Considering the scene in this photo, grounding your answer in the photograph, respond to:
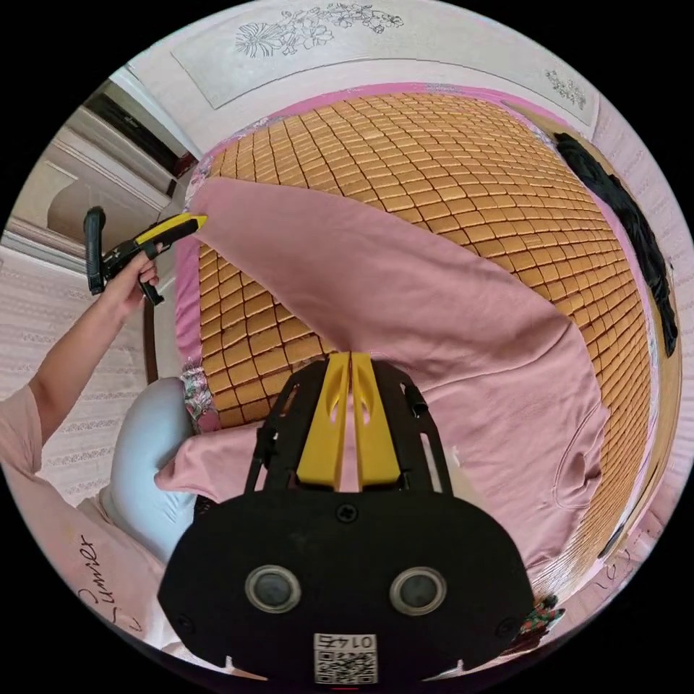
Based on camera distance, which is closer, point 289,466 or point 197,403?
point 289,466

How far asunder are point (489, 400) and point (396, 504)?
190mm

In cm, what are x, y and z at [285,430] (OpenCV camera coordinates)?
(-2.4, 2.9, 7.2)

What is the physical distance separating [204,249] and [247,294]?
0.155 m

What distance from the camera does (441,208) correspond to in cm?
21.0

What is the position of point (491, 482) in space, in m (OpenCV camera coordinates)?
(0.165, 0.148, 0.173)

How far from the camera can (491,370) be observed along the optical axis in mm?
176

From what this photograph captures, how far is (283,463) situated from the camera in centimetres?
6.1

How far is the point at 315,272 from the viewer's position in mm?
218

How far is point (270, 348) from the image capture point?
0.226 m

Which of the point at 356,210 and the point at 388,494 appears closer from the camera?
the point at 388,494

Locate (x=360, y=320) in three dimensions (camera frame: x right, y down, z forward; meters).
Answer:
(0.012, -0.034, 0.204)

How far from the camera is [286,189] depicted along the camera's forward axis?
23.5cm

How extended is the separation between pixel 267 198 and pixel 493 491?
0.497 m

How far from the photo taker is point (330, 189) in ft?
0.768

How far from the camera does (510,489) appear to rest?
6.46 inches

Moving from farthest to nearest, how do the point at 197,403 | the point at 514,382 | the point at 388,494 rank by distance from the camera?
1. the point at 197,403
2. the point at 514,382
3. the point at 388,494

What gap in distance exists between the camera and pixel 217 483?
0.227 m

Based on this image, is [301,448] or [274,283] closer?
[301,448]

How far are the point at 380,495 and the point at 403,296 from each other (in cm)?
18.6

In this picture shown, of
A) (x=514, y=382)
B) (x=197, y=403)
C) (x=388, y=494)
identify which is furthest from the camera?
(x=197, y=403)

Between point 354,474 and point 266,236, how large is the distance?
0.311 metres

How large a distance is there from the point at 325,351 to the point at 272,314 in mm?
81
